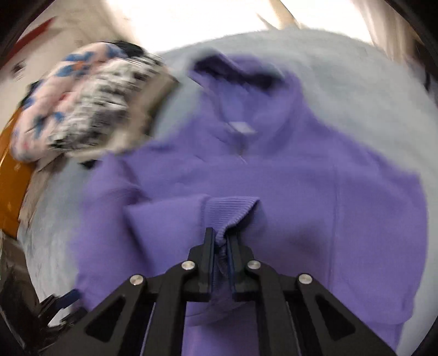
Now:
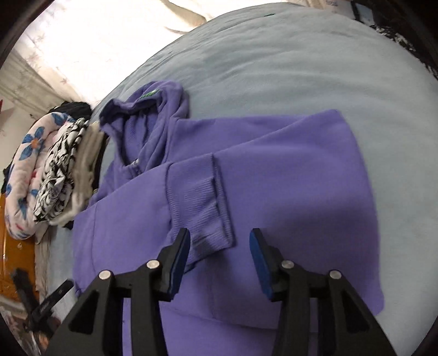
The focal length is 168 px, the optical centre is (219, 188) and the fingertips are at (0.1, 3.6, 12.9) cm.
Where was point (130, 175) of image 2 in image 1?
[226, 137]
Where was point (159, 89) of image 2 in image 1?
[282, 72]
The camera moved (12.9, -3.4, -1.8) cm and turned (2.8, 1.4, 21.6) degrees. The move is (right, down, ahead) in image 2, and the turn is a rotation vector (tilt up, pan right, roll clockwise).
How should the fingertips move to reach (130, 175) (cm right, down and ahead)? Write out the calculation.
Match in image 1: (226, 137)
Lens distortion: too large to triangulate
Depth ≈ 23.8 cm
Right of the camera ≈ -14.0 cm
Down from the camera ≈ -2.1 cm
From the fingertips = (right, down, depth) − fingertips = (-14.0, -2.1, 23.8) − (0.1, 3.6, 12.9) = (-14.1, -5.7, 10.9) cm
Would the fingertips close on that exact spot? no
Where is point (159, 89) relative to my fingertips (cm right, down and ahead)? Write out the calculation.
Match in image 1: (282, 72)
Lens distortion: too large to triangulate
Depth ≈ 24.1 cm
Right of the camera ≈ -10.5 cm
Down from the camera ≈ -17.1 cm
From the fingertips = (right, down, depth) − fingertips = (-10.5, -17.1, 24.1) − (0.1, 3.6, 12.9) = (-10.6, -20.7, 11.2) cm
Would the fingertips close on that exact spot? no
